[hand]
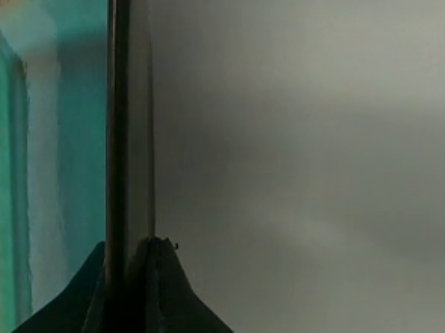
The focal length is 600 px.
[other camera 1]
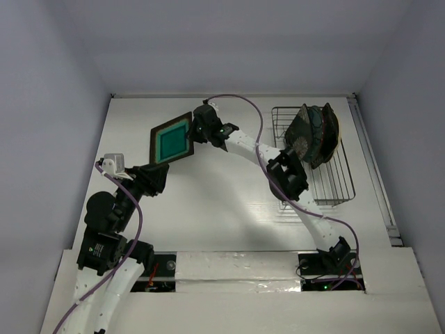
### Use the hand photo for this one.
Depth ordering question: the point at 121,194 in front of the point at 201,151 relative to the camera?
Yep.

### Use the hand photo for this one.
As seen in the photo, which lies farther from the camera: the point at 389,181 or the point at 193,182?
point at 193,182

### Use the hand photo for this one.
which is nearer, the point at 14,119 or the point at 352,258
point at 352,258

